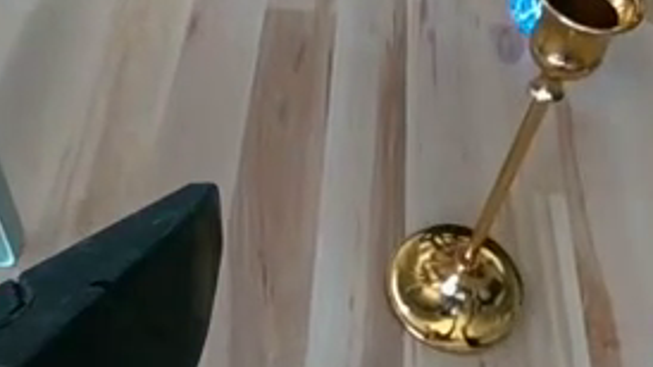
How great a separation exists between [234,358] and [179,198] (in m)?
0.263

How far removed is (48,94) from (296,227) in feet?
0.510

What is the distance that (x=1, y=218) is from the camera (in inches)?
13.45

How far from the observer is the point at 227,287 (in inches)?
14.68

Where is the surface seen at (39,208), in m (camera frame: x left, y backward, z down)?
(0.138, -0.387, 0.011)

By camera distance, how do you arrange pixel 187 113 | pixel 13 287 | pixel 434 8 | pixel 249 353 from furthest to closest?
pixel 434 8, pixel 187 113, pixel 249 353, pixel 13 287

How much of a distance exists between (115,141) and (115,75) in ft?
0.152

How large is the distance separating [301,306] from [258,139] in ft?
0.323

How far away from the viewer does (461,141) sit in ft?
1.416

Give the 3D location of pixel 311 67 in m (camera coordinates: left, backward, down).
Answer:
(0.009, -0.453, -0.068)

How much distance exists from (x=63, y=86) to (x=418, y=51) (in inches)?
8.09

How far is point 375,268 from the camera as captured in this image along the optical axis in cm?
38.4

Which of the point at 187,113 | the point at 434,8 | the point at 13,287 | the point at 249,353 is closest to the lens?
the point at 13,287

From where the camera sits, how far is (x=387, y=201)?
406 mm

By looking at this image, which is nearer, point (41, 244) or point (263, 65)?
point (41, 244)

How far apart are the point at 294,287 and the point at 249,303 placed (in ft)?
0.074

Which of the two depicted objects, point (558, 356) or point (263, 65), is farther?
point (263, 65)

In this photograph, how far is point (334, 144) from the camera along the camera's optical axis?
423 mm

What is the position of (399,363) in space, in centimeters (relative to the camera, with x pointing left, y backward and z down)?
(-3.4, -35.9, 8.1)

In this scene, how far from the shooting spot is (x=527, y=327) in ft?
1.224

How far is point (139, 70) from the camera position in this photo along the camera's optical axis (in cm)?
44.0

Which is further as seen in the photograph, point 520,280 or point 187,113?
point 187,113

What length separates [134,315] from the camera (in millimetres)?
82
